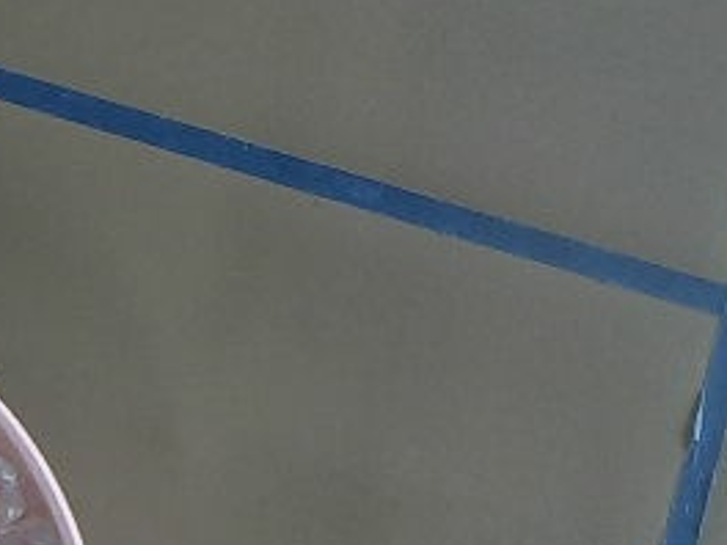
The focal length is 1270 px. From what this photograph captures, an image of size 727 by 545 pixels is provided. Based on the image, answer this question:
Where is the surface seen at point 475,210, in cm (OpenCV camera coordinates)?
(3.5, -1.9, 39.7)

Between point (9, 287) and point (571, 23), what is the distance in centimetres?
19.6

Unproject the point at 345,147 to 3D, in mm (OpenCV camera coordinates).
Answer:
(-6, -40, 400)

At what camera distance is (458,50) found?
405mm

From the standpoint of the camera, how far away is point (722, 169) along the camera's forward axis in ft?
1.31

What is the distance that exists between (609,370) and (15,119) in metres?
0.20

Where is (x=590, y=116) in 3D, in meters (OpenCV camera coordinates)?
(0.072, -0.049, 0.401)

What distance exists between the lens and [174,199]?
1.304 feet

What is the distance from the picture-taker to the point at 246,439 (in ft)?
1.26

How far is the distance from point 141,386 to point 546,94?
0.16 m

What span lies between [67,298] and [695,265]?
0.19 meters

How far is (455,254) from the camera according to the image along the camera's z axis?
394 millimetres

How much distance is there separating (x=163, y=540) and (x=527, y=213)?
5.84 inches

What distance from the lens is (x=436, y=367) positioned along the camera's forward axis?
0.39m

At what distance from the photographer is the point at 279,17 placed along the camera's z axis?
16.04 inches

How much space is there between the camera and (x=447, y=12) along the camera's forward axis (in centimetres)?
40.7

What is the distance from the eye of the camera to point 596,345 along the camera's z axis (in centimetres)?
38.9

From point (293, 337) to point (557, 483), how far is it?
9.1cm
